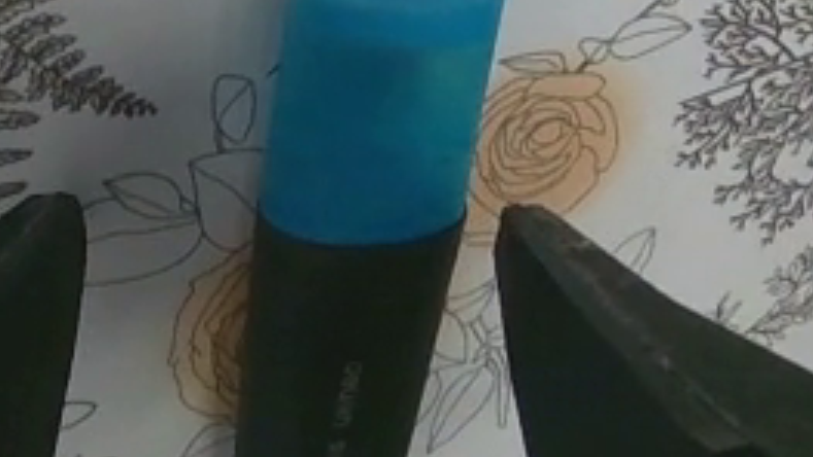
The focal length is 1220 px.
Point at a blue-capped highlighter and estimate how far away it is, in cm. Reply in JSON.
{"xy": [375, 106], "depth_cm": 14.1}
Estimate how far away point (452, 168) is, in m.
0.149
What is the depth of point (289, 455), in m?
0.167
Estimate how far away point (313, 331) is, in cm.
15.5
